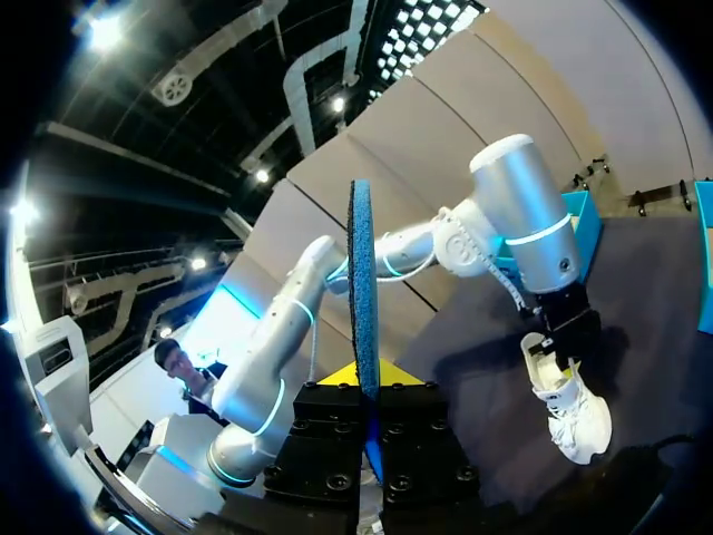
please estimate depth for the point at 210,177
It's roughly 414 cm from the lens.

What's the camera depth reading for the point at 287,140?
501 cm, roughly.

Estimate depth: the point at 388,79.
The depth is 434 cm.

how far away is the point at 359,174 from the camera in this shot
That's 172 cm.

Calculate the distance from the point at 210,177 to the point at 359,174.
About 461 cm, straight-line.

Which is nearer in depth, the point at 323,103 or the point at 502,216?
That would be the point at 502,216.

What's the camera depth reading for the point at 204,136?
About 306 cm.

